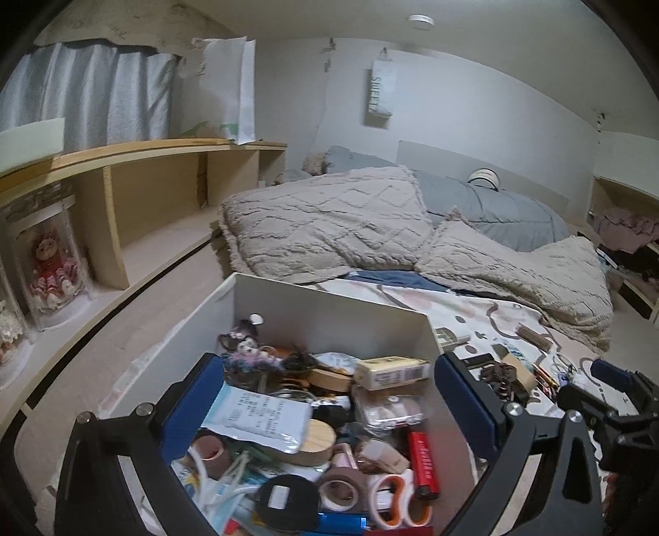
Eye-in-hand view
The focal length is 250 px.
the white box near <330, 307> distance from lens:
319 millimeters.
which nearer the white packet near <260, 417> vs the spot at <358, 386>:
The white packet near <260, 417>.
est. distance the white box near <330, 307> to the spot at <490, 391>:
253 millimeters.
